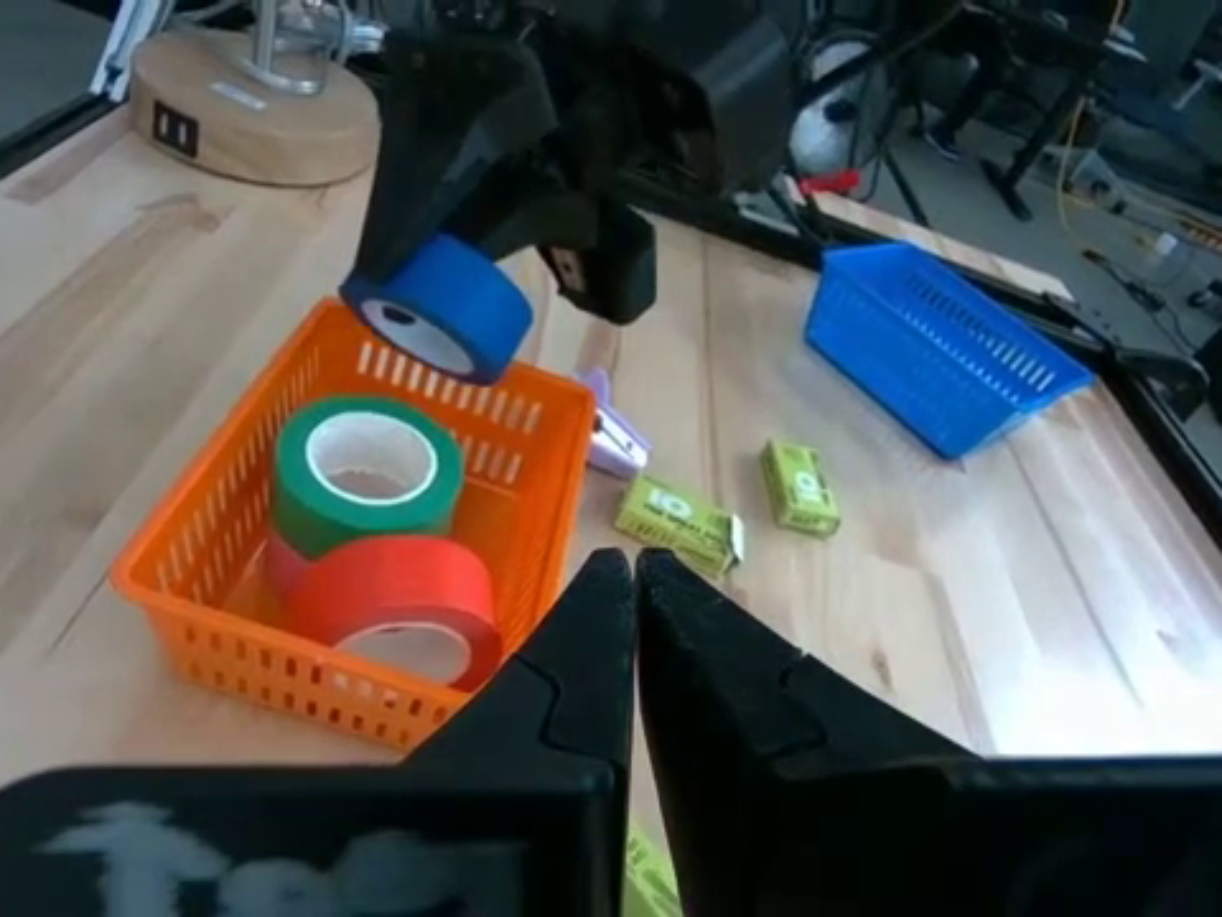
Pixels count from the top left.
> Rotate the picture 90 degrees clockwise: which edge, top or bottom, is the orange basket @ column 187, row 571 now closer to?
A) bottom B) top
B)
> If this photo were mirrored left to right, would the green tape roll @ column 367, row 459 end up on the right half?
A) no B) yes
B)
